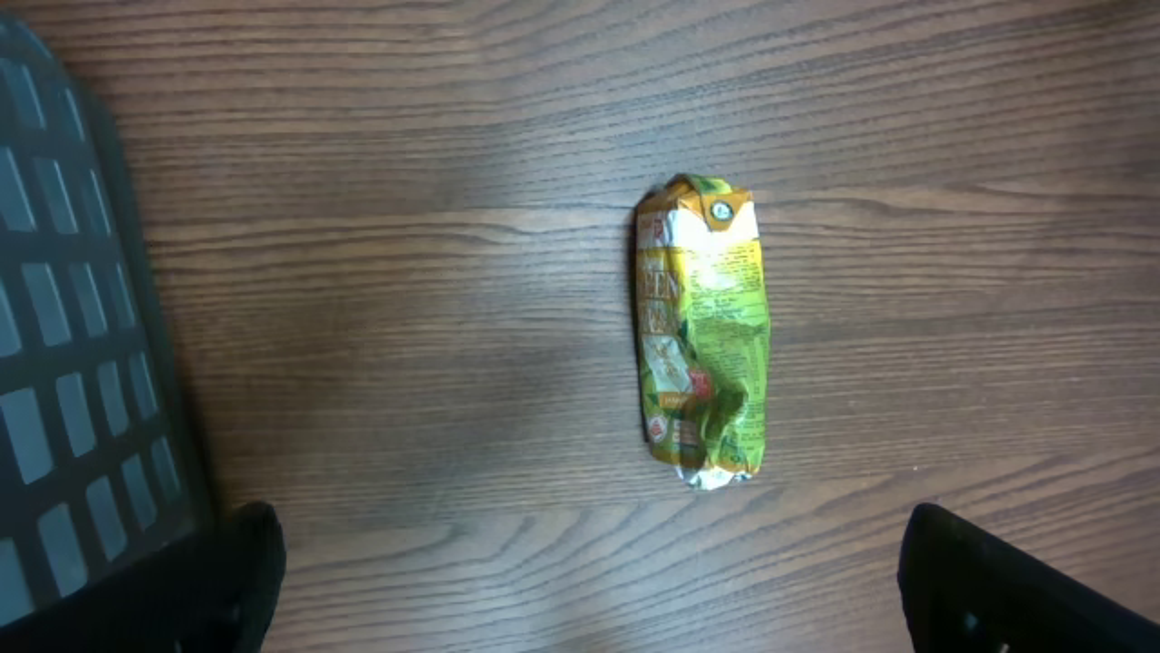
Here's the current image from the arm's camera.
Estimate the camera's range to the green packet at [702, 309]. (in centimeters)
25.8 centimeters
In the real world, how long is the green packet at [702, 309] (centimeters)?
14.3 centimeters
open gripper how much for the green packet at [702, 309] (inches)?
2.5 inches
